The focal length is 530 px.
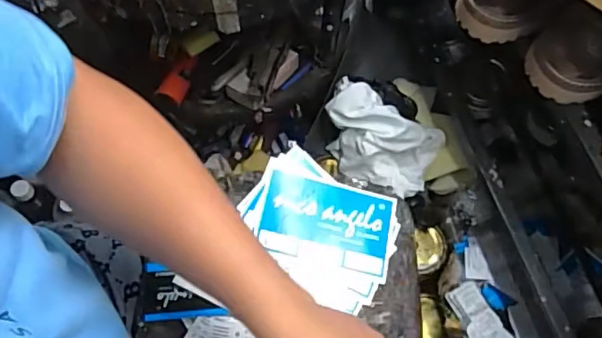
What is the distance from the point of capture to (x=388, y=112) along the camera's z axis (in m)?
0.847

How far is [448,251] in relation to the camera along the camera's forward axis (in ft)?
2.919

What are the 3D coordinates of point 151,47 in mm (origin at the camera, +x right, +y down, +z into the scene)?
(-221, -180, 785)

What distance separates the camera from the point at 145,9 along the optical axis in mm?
592

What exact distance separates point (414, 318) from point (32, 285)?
331mm

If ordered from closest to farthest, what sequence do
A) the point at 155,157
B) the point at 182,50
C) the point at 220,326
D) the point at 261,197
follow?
the point at 155,157, the point at 220,326, the point at 261,197, the point at 182,50

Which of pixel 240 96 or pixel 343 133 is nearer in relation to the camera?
pixel 240 96

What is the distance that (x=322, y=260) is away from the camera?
49.5 centimetres

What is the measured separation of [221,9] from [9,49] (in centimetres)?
32.1

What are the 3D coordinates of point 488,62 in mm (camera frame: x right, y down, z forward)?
(337, -191, 954)

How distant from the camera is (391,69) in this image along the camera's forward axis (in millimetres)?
1065

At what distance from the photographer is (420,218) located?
0.929m

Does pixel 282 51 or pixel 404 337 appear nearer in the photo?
pixel 404 337

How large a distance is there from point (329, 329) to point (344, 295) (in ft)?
0.371

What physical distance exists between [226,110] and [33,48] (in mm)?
500

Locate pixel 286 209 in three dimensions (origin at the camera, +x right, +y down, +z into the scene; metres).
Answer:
(-0.014, 0.039, 0.505)

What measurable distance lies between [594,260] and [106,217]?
30.81 inches

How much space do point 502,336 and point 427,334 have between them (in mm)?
136

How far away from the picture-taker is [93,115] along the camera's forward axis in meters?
0.341

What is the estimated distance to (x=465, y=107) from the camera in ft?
3.038

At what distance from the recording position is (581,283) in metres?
0.838

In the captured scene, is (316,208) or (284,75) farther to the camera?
(284,75)

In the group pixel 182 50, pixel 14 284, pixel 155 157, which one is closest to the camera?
pixel 14 284
